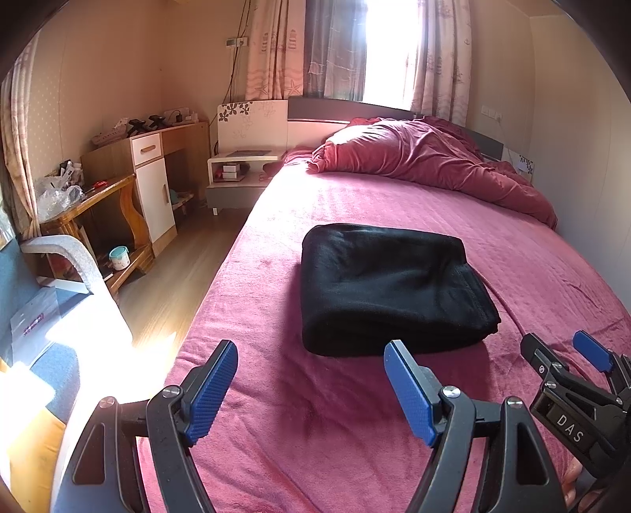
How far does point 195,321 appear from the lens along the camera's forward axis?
1.149ft

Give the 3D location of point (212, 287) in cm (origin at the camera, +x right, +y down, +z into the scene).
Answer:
(-17.7, 2.2, 41.6)

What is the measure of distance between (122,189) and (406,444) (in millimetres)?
1374

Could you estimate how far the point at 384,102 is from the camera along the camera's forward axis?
1452 mm

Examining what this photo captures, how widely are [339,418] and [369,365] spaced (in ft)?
0.267

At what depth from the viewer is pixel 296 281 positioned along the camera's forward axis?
41.8 cm

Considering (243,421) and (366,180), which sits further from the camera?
(366,180)

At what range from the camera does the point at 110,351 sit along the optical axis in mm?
503

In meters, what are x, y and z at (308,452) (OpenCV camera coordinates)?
(-0.002, 0.182, 0.202)

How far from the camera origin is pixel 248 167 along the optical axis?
1689 mm

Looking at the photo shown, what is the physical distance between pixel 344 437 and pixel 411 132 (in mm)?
1349

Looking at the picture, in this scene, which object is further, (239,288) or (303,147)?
(303,147)

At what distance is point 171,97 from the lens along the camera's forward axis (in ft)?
4.657

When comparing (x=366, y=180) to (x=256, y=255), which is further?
(x=366, y=180)

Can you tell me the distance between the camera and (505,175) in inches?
44.13

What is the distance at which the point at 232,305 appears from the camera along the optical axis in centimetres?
37.3

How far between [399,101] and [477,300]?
1844 mm
